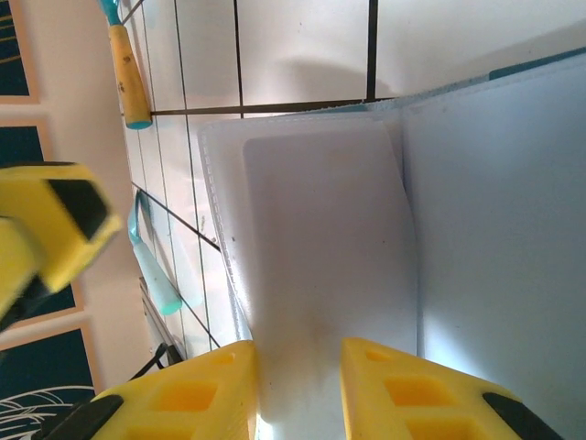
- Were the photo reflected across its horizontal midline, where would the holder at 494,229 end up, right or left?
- Right
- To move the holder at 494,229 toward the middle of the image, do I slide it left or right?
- Left
